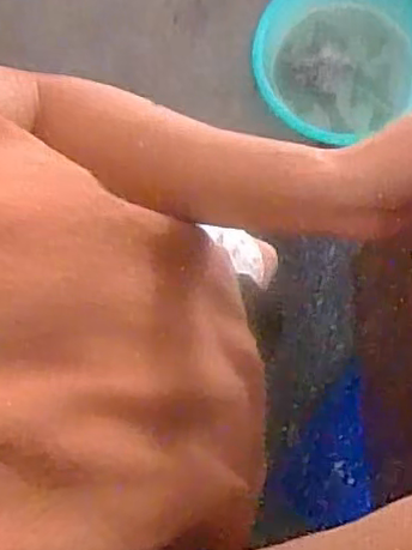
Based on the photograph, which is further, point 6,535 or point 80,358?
point 80,358

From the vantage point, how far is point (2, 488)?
290 mm

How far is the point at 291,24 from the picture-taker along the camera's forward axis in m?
1.522

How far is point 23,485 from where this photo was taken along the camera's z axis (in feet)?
0.978

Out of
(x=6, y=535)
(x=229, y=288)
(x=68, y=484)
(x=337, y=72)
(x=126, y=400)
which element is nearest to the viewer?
(x=6, y=535)

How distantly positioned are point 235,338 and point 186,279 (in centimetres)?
8.5

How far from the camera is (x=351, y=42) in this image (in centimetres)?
152.5

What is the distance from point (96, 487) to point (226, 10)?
1.676 meters

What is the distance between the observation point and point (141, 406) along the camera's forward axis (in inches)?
15.43

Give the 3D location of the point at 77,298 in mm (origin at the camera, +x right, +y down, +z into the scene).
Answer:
(-59, 11, 350)

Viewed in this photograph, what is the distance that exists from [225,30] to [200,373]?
1.555m

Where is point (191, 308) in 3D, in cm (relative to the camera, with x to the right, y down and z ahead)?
(-0.9, 2.1, 47.0)

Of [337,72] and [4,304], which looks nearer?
[4,304]

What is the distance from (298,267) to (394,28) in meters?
1.102

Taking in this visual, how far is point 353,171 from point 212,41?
5.051ft

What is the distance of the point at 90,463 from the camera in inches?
13.19

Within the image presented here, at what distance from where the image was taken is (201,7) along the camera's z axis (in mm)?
1861

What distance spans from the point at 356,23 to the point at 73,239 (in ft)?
4.308

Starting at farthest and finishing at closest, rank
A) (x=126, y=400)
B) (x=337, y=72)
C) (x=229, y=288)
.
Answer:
(x=337, y=72)
(x=229, y=288)
(x=126, y=400)

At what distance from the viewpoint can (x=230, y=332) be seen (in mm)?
524

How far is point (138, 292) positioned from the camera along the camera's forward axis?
0.407 meters

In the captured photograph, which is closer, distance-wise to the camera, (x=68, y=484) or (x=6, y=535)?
(x=6, y=535)

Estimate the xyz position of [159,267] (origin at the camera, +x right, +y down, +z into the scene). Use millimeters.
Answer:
(-26, -4, 435)
